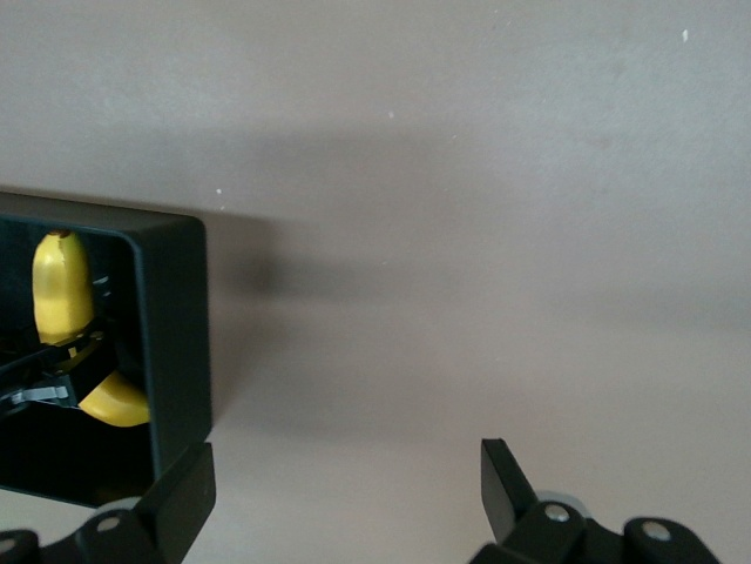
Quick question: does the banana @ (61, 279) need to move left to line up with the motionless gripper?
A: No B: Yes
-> A: No
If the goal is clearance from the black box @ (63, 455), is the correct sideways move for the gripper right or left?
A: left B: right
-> B: right
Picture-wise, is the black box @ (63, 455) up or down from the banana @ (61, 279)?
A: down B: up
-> A: down
